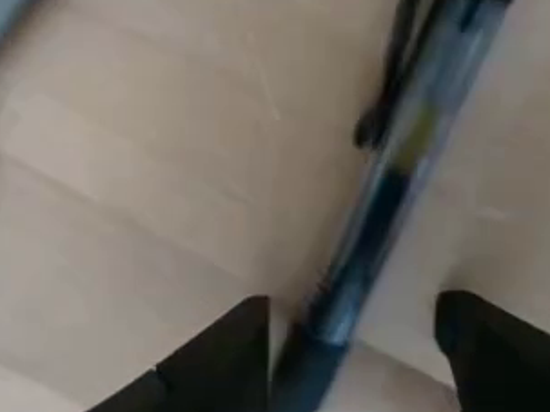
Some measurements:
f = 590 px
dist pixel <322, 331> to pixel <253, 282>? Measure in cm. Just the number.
1.7
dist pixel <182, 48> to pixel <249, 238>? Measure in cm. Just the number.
3.6
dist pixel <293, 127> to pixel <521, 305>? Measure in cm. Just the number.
5.2
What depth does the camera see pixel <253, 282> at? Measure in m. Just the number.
0.115
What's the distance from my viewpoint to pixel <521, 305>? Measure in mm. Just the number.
104
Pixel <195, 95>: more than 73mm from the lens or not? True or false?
true
